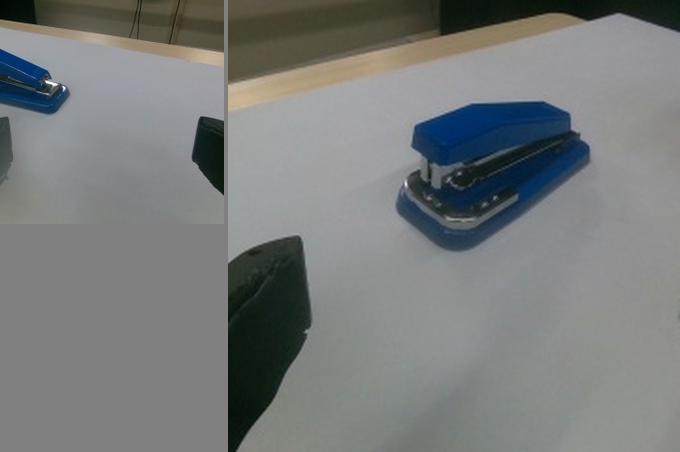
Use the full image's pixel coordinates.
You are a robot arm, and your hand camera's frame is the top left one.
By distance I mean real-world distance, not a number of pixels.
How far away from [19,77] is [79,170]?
130 mm

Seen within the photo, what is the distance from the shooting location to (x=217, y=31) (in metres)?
1.303

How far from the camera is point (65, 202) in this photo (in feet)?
0.512

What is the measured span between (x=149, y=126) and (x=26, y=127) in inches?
5.26

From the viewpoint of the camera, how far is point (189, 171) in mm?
185

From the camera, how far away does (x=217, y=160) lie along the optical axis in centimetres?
8.4

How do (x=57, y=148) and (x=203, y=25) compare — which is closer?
(x=57, y=148)

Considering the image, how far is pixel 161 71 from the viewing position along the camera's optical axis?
311mm

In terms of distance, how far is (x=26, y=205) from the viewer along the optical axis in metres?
0.151

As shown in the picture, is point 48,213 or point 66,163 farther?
point 66,163

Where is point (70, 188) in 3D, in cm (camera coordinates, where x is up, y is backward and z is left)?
(-6.4, -16.4, 3.4)

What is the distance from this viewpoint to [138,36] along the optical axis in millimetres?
1449

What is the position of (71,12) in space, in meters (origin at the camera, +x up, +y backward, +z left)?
(0.742, -1.479, 0.304)

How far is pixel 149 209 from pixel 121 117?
0.103 meters

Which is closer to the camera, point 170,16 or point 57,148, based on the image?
point 57,148

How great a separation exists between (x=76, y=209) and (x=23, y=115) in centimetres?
12.8

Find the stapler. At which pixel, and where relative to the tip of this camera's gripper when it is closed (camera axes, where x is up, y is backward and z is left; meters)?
[17,78], offset (0.046, -0.115, 0.105)

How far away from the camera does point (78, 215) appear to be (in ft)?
0.490
